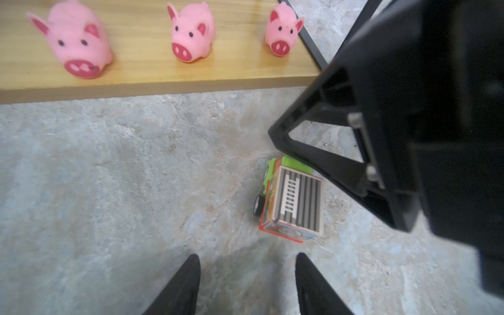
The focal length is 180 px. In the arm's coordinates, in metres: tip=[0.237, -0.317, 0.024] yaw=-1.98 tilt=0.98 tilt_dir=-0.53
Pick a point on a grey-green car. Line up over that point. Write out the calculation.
Grey-green car: pixel (296, 201)
Going straight down, the gripper lands at: (242, 263)
Error right in the picture ≈ 0.021 m
Error up in the picture ≈ 0.024 m
Picture right, in the arm's axes = (cos(yaw), sin(yaw)) = (cos(-1.98), sin(-1.98)) = (-0.398, -0.917)
Picture up, in the arm's axes = (-sin(yaw), cos(yaw)) = (0.917, -0.398)
Move = error right × picture right + error up × picture up = 0.021 × (-0.398, -0.917) + 0.024 × (0.917, -0.398) = (0.014, -0.029) m
Goal = tip + move = (0.237, -0.317) + (0.014, -0.029) = (0.251, -0.346) m
Distance to move = √(0.014² + (-0.029)²) = 0.032 m
Lined up already (within 0.02 m)? 0.032 ≥ 0.02, so no
